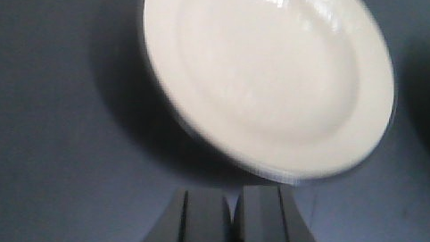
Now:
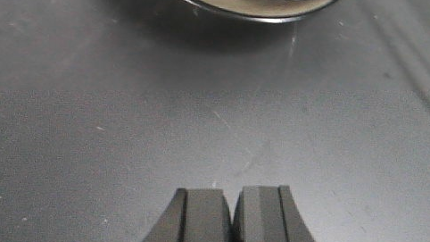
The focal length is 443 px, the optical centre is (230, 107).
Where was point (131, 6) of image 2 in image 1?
[155, 134]
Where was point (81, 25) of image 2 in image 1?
[102, 159]
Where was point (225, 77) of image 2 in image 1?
hidden
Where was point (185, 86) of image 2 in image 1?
hidden
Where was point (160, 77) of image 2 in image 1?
hidden
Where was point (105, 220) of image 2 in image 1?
out of view
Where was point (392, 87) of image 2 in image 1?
[405, 225]
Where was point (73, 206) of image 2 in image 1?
out of view
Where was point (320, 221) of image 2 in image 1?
out of view
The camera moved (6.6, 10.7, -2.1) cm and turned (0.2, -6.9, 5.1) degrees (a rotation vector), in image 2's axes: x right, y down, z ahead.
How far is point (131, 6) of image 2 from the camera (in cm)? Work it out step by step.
Same point in image 1: (155, 134)
Lens distortion: small
Without the rotation = (155, 134) rotated by (-0.2, 6.9, -5.1) degrees = (212, 139)
Parallax in y = 139 − 6 = 133 px
Pixels from centre = 139 − 107 = 32 px
Depth = (focal length × move down − pixels from centre × move ahead) ÷ parallax = (443 × 10.7 − 32 × (-2.1)) ÷ 133 = (4740.1 − (-67.2)) ÷ 133 = 4807.3 ÷ 133 = 36.1 cm
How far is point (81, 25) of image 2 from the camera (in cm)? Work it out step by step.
Same point in image 1: (102, 159)
Lens distortion: small
Without the rotation = (102, 159) rotated by (-0.2, 6.9, -5.1) degrees = (163, 168)
Parallax in y = 168 − 25 = 143 px
Pixels from centre = 168 − 107 = 61 px
Depth = (focal length × move down − pixels from centre × move ahead) ÷ parallax = (443 × 10.7 − 61 × (-2.1)) ÷ 143 = (4740.1 − (-128.1)) ÷ 143 = 4868.2 ÷ 143 = 34.0 cm
